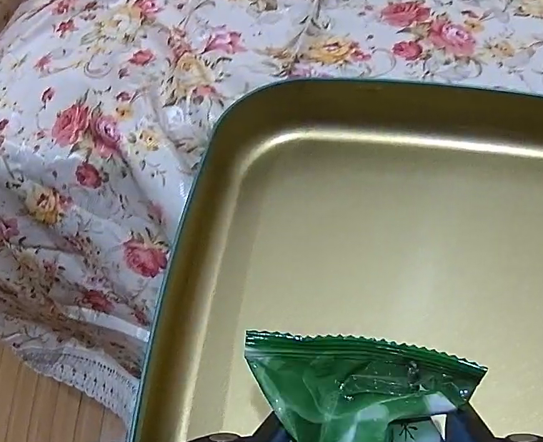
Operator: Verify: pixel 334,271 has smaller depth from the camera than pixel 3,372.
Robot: Yes
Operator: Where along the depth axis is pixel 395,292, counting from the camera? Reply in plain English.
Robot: I'd estimate 8.3 inches.
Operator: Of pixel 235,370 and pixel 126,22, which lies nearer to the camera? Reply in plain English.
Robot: I'd say pixel 235,370.
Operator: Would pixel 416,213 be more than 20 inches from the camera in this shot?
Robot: No
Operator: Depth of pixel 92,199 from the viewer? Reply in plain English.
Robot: Roughly 11.6 inches.
